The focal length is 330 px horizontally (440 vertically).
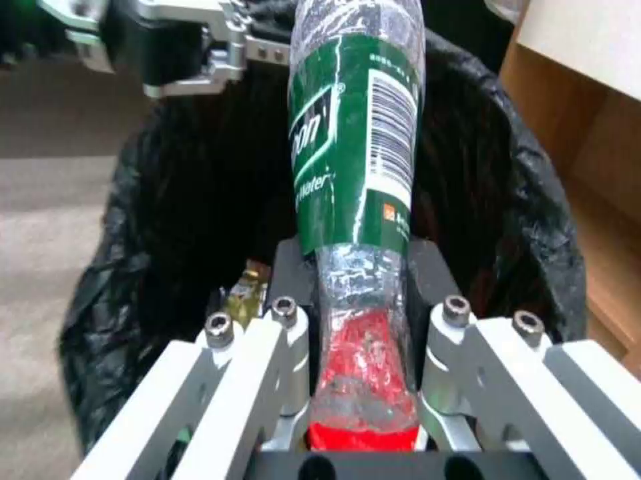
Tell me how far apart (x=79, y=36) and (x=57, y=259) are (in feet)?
1.54

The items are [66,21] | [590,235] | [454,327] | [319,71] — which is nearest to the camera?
[454,327]

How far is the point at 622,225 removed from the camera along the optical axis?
66.9cm

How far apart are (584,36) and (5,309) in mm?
890

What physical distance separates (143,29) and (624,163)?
945 mm

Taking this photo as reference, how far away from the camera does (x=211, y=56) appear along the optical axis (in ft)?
0.61

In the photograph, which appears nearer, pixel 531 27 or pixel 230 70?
pixel 230 70

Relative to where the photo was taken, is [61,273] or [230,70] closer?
[230,70]

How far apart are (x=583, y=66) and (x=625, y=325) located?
0.981 feet

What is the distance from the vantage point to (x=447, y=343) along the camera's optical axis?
0.280ft

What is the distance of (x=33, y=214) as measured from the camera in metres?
0.58

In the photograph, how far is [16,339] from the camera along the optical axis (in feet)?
1.38

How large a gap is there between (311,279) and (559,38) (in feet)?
2.05

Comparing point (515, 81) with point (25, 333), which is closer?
point (25, 333)

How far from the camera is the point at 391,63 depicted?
0.11 metres

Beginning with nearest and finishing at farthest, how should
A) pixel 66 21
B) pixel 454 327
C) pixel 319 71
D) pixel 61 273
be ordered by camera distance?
pixel 454 327 < pixel 319 71 < pixel 66 21 < pixel 61 273

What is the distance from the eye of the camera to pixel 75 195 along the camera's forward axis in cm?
62.9

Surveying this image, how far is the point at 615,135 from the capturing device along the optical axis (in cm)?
72.7

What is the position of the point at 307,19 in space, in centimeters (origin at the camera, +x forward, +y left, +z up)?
(12.5, 0.5, 6.5)

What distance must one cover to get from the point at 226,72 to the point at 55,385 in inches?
15.57

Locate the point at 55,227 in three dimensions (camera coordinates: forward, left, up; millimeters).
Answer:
(565, 468, 18)

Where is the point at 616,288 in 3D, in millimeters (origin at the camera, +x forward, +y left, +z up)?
(528, -487, -58)

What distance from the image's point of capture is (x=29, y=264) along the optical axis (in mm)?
504
